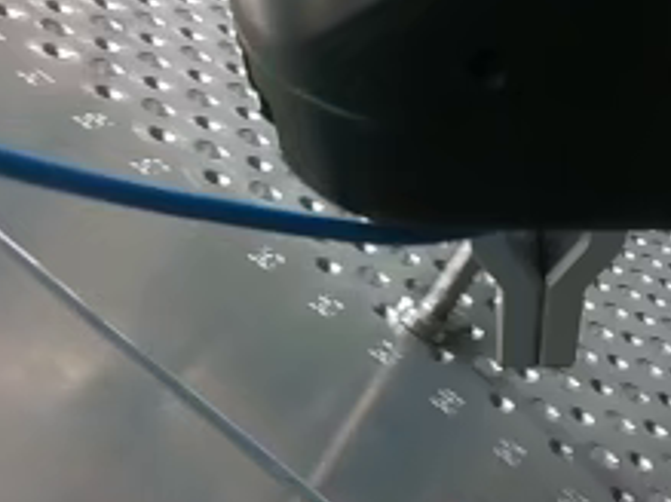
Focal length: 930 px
From this vantage point, how far off is the surface at [102, 277]?
(A) 21.2 cm (B) 38.8 cm
(A) 21.2 cm
Which has more distance from the camera: the surface at [163, 172] or the surface at [108, 307]?
(A) the surface at [163, 172] (B) the surface at [108, 307]
(A) the surface at [163, 172]
Order the surface at [75, 264] and the surface at [111, 491] by distance to the camera: which is closest?
(A) the surface at [75, 264] (B) the surface at [111, 491]
(B) the surface at [111, 491]
The surface at [396, 277] further away than the surface at [56, 286]?
(A) Yes (B) No
(A) Yes
